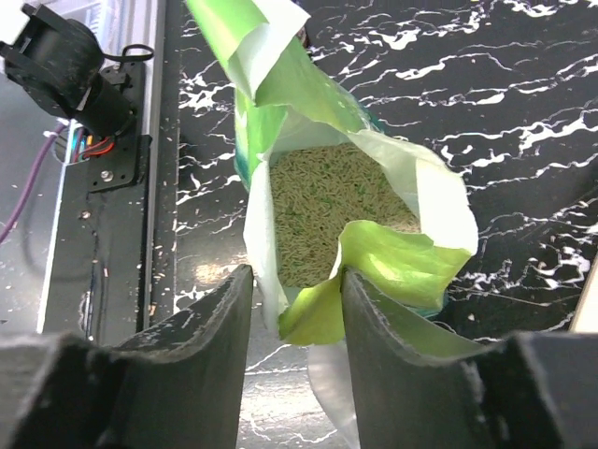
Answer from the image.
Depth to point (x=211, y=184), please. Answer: About 42.6 centimeters.
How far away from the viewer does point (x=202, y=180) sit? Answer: About 43.2 centimeters.
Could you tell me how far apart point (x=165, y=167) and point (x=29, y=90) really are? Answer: About 15.3 centimeters.
